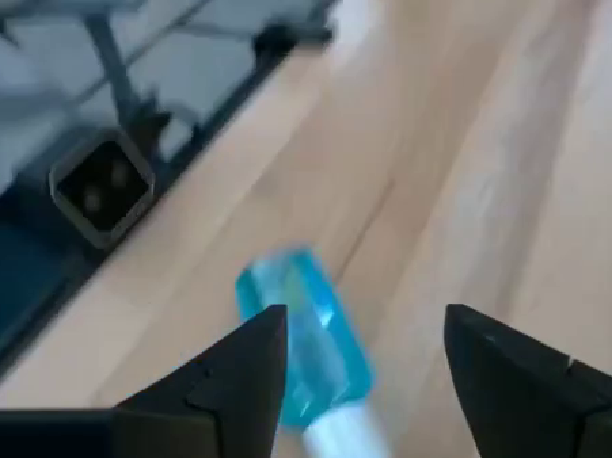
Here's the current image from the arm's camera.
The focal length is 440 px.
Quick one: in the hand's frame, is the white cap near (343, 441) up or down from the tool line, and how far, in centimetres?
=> You'd move 5.0 cm down.
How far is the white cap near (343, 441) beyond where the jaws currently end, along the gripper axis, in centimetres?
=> Estimated 1.1 cm.
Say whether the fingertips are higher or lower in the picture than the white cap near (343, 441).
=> In the picture, the fingertips appear higher than the white cap near (343, 441).
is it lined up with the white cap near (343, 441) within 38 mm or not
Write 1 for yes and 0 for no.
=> 0
